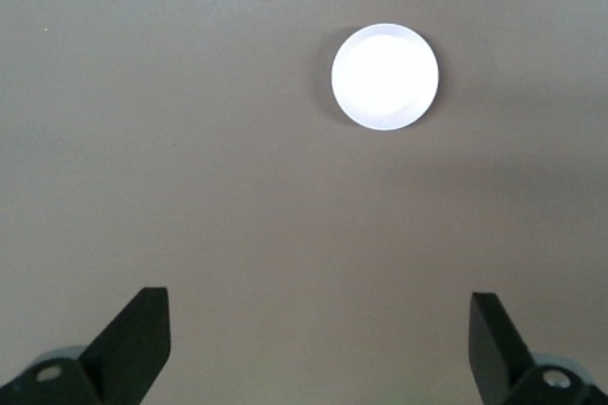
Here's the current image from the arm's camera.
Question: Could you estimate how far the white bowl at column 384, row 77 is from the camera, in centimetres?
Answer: 61.2 cm

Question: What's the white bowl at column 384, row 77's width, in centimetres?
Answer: 12.4 cm

